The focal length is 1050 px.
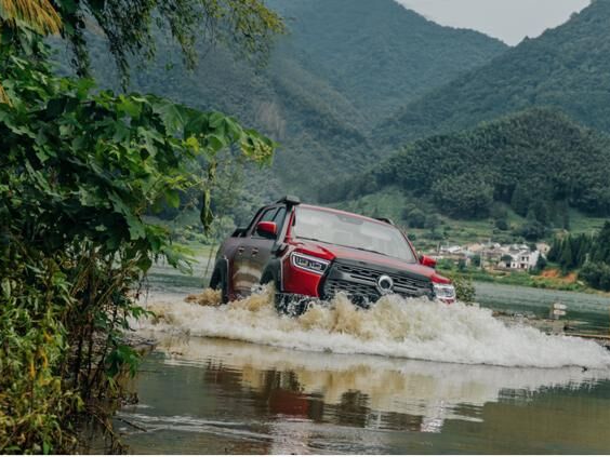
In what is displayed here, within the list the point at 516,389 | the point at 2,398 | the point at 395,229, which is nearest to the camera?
the point at 2,398

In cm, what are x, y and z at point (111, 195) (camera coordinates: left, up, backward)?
(96, 17, -525)

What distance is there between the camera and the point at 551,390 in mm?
9960

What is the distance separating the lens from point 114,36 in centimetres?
1195

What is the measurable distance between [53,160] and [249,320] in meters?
8.21

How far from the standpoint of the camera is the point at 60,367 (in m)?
6.29

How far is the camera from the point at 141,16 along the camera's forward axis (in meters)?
11.7

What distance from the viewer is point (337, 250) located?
13331mm

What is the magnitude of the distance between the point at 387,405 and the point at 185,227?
2.03 metres

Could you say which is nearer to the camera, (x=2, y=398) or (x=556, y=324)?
(x=2, y=398)

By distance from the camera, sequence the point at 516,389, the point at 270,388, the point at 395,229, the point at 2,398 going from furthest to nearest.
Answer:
the point at 395,229 > the point at 516,389 > the point at 270,388 > the point at 2,398

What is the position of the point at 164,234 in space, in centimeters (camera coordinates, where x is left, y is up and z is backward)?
(75, -3, -563)

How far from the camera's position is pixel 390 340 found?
503 inches

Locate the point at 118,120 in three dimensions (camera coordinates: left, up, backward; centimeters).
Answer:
(89, 52, -506)

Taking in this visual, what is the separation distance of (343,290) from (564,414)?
5.06 metres

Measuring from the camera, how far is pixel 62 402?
215 inches

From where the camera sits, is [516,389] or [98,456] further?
[516,389]

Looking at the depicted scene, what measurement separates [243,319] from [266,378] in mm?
4679

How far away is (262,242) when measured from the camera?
14479 mm

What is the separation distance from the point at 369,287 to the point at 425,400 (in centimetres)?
487

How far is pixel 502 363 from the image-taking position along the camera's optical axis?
12530 millimetres

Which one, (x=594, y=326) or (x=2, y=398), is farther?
(x=594, y=326)

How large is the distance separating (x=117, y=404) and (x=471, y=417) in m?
2.53
